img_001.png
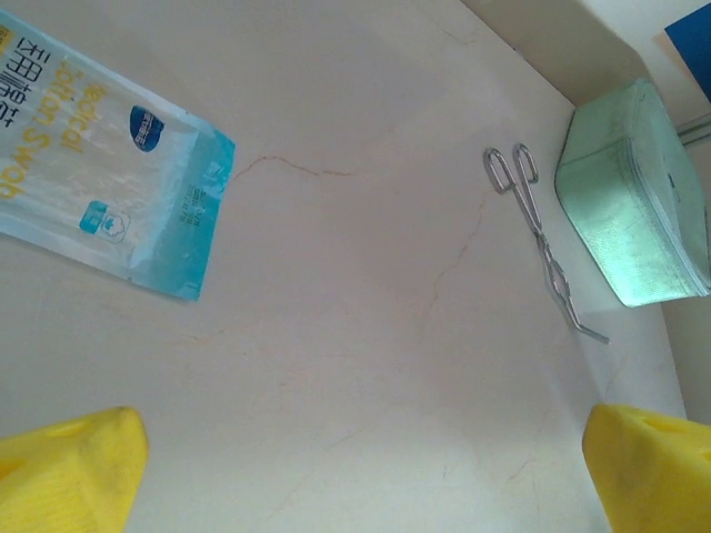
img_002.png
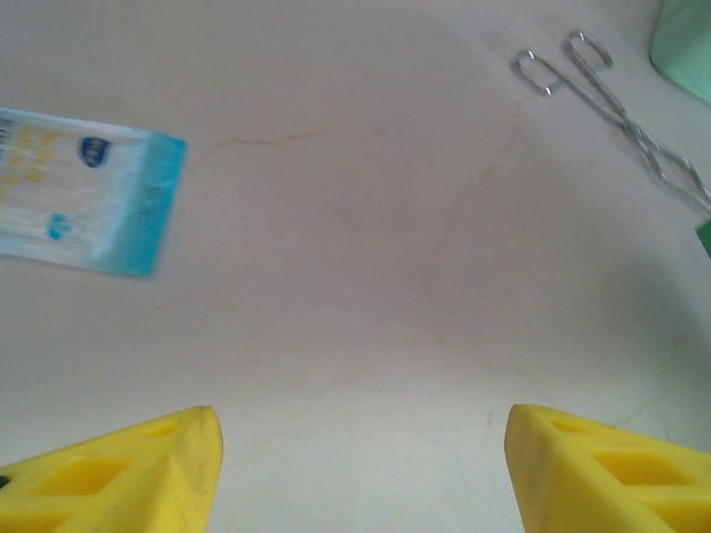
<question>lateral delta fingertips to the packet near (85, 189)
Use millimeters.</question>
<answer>left: 152</answer>
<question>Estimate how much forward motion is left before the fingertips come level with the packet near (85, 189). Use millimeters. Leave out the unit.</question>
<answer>163</answer>
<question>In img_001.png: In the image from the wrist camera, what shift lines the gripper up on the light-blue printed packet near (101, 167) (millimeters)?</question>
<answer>left: 111; up: 30</answer>
